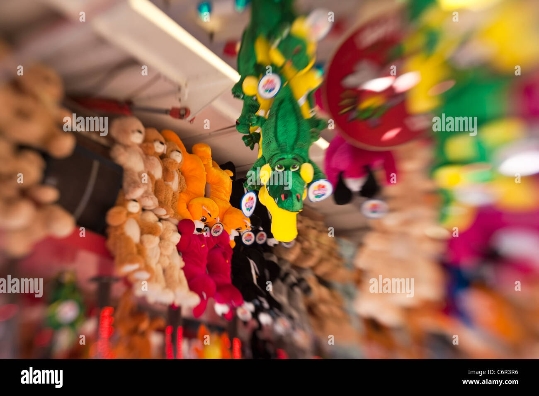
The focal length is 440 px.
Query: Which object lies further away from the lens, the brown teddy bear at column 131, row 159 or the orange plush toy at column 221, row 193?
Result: It would be the orange plush toy.
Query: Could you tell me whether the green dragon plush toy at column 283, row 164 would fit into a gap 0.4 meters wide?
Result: yep
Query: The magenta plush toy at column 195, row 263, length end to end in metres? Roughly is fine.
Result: 0.4 meters or so.
